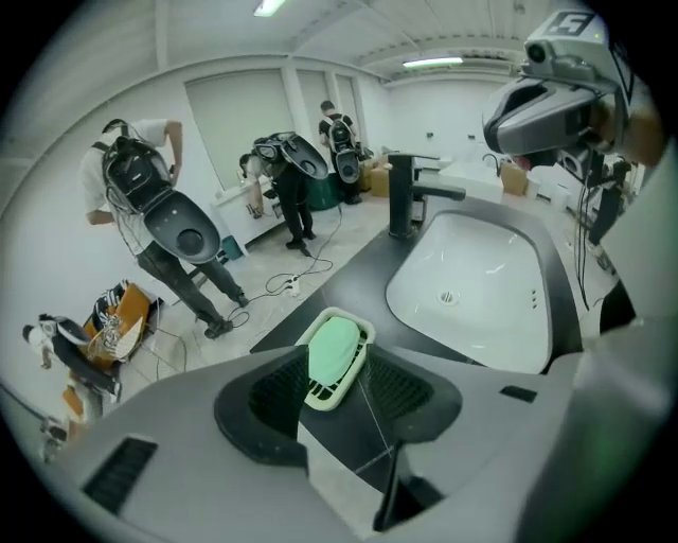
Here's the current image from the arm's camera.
lens-to-point at <315, 233> distance: 6.9 ft.
the soap dish depth estimate: 0.5 ft.
the point at <344, 256> z distance from camera: 5.4 ft.
